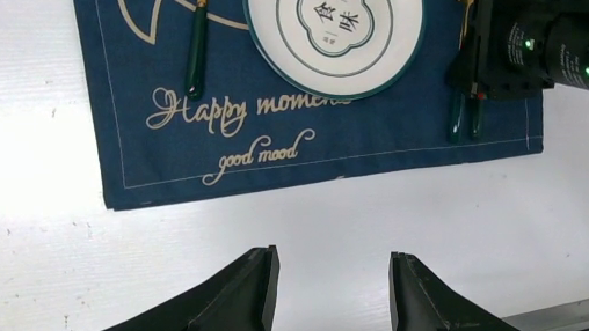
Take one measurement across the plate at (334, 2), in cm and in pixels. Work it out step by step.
True size ≈ 17.6 cm
Opposite edges: (246, 13), (422, 13)
Size in pixels = 422 - 246 = 176 px
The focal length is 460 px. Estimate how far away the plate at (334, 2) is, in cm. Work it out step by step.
Depth = focal length · true size / size in pixels = 460 · 17.6 / 176 = 46.0 cm
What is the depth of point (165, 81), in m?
0.41
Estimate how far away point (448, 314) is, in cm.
9.2
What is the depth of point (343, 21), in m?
0.45
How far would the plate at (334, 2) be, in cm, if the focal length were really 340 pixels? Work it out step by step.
Depth = focal length · true size / size in pixels = 340 · 17.6 / 176 = 34.0 cm
